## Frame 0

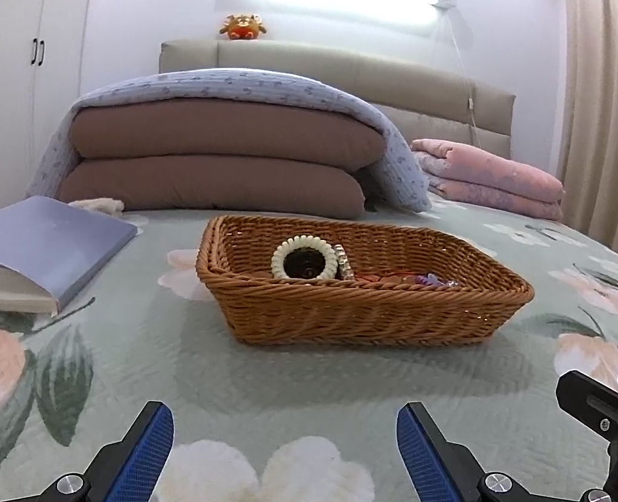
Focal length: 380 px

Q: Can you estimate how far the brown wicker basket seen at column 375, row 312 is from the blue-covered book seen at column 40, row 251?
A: 13.7 inches
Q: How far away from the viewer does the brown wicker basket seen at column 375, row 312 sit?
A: 10.7 inches
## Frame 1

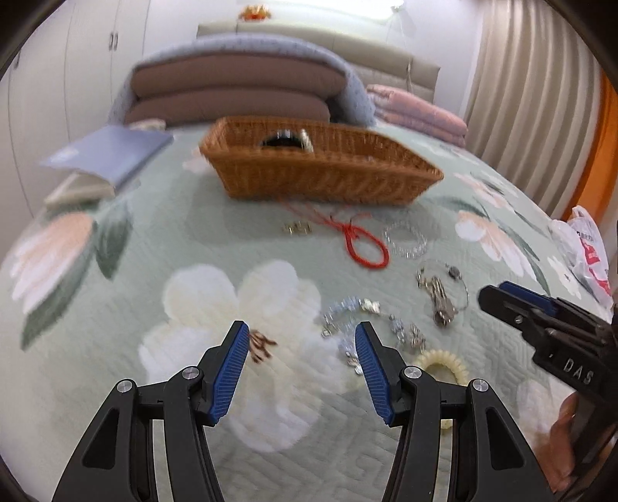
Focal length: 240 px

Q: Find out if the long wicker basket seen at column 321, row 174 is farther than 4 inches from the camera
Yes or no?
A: Yes
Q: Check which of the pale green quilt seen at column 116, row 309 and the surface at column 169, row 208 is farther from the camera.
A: The surface at column 169, row 208
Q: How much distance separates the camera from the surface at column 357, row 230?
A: 8.8 inches
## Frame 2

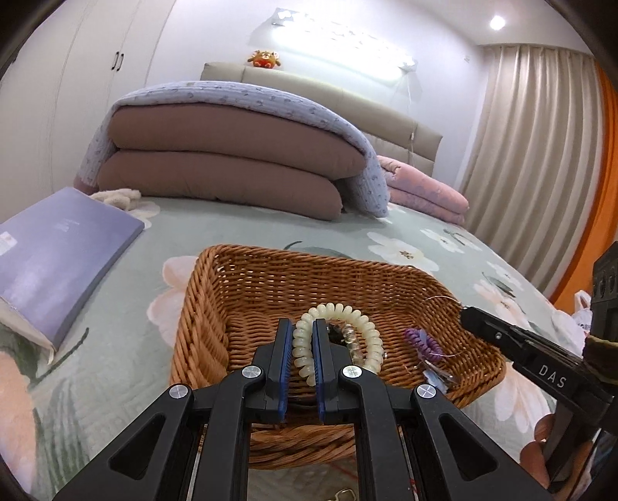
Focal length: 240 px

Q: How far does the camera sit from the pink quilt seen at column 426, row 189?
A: 45.0 inches
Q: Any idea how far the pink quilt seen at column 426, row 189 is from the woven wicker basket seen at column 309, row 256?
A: 46.5 inches
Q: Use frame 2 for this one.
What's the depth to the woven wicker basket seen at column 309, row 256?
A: 9.8 inches
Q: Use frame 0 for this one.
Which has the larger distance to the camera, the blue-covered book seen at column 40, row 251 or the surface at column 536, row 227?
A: The surface at column 536, row 227
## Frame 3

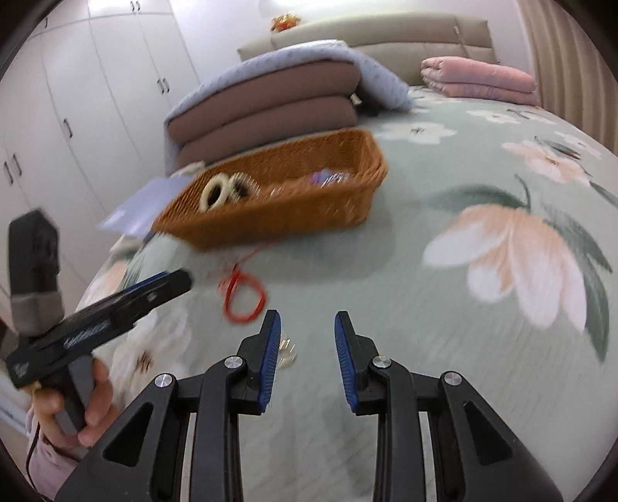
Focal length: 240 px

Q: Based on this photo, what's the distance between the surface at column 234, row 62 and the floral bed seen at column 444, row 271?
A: 84.9 inches
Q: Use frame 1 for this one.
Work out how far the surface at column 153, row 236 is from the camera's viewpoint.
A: 7.5 inches
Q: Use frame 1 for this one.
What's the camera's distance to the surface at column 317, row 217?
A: 9.5 inches
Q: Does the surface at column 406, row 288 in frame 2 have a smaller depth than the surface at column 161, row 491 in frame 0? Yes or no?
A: No
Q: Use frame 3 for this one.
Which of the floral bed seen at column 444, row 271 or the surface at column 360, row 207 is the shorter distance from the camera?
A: The floral bed seen at column 444, row 271
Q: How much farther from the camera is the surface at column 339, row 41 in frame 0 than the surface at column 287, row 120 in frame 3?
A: 48.4 inches
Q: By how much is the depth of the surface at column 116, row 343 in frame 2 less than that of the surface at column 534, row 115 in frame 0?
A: 73.4 inches
